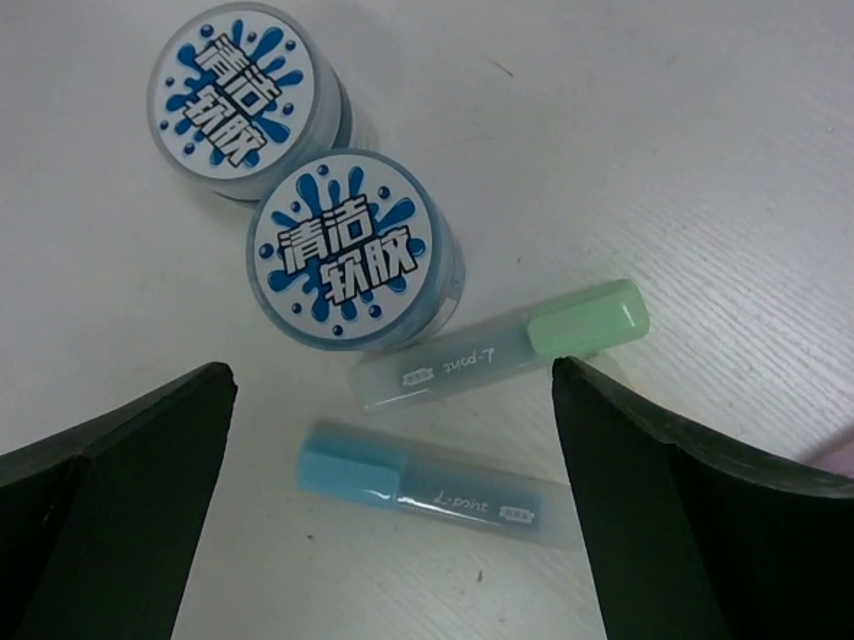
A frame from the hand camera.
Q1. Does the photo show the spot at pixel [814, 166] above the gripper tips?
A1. Yes.

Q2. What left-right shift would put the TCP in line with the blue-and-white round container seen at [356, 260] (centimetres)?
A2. 1cm to the left.

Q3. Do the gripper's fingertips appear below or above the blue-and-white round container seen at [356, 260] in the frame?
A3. Below.

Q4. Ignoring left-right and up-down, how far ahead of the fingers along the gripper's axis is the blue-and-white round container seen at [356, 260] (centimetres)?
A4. 4cm.

